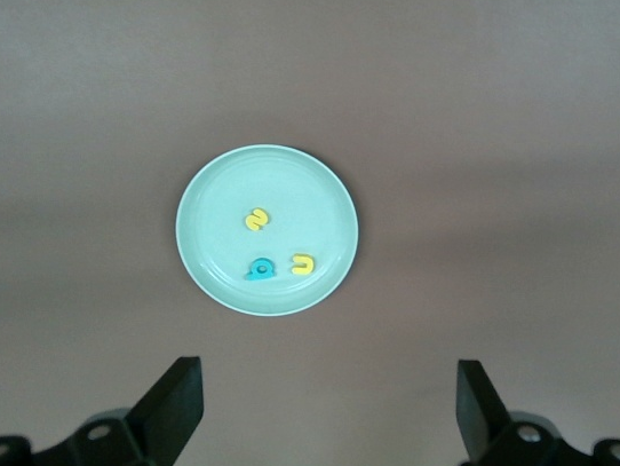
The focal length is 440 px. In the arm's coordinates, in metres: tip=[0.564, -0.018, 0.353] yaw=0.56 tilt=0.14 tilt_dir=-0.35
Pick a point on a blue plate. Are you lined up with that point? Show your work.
Blue plate: at (267, 224)
Going straight down, the gripper lands at: (323, 193)
Offset right in the picture ≈ -0.066 m
Offset up in the picture ≈ -0.035 m
Picture right, in the arm's axes = (cos(yaw), sin(yaw)) = (cos(0.56), sin(0.56)) = (0.847, 0.531)
Picture up, in the arm's axes = (-sin(yaw), cos(yaw)) = (-0.531, 0.847)
Move = offset right · picture right + offset up · picture up = -0.066 · (0.847, 0.531) + (-0.035) · (-0.531, 0.847) = (-0.037, -0.065) m
Target = tip + move = (0.564, -0.018) + (-0.037, -0.065) = (0.527, -0.083) m
Distance to move = √((-0.037)² + (-0.065)²) = 0.075 m
Lined up (within 0.02 m)? 0.075 ≥ 0.02, so no
